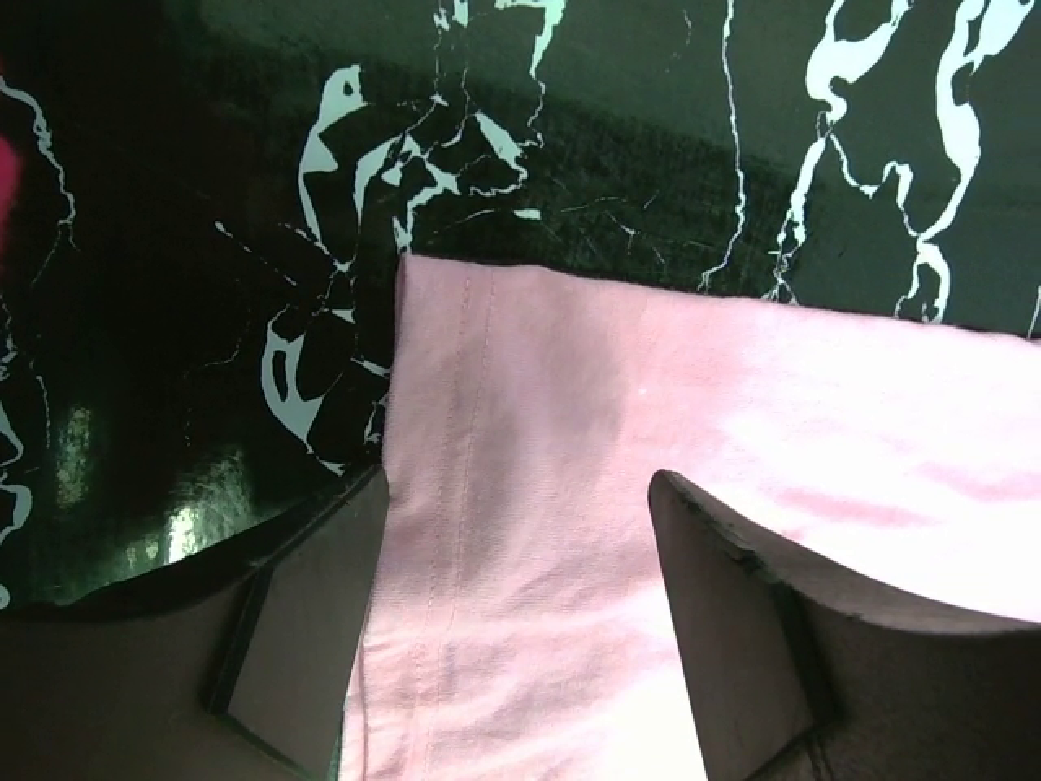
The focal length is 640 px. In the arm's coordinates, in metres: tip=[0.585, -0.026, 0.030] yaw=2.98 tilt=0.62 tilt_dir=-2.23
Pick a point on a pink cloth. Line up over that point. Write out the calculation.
Pink cloth: at (875, 440)
Spot straight below the gripper: (500, 458)
Error right in the picture ≈ 0.123 m
Error up in the picture ≈ -0.008 m (measured in the arm's xy plane; from this camera angle, the point appears above the landing spot)
Picture right, in the arm's axes = (cos(yaw), sin(yaw)) = (cos(2.98), sin(2.98)) = (-0.987, 0.161)
Picture up, in the arm's axes = (-sin(yaw), cos(yaw)) = (-0.161, -0.987)
Move = error right × picture right + error up × picture up = 0.123 × (-0.987, 0.161) + (-0.008) × (-0.161, -0.987) = (-0.120, 0.028) m
Target = tip + move = (0.585, -0.026) + (-0.120, 0.028) = (0.465, 0.002) m
Length of the move = √((-0.120)² + 0.028²) = 0.123 m
Already lined up (within 0.02 m)? 0.123 ≥ 0.02, so no
